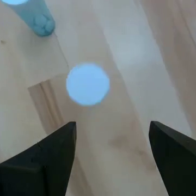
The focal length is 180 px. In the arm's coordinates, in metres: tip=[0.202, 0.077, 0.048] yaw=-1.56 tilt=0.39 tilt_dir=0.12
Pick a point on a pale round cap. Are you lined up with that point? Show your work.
Pale round cap: at (88, 83)
Where the gripper would land: (112, 121)
Error right in the image ~ -0.017 m
Error up in the image ~ 0.028 m
Image right, in the arm's axes = (cos(yaw), sin(yaw)) = (cos(-1.56), sin(-1.56)) = (0.011, -1.000)
Image up, in the arm's axes = (-sin(yaw), cos(yaw)) = (1.000, 0.011)
Move = error right * image right + error up * image up = -0.017 * (0.011, -1.000) + 0.028 * (1.000, 0.011) = (0.028, 0.017) m
Target = tip + move = (0.202, 0.077) + (0.028, 0.017) = (0.230, 0.094) m
Distance to move = sqrt(0.028**2 + 0.017**2) = 0.033 m
Lined up (within 0.02 m)? 0.033 >= 0.02, so no
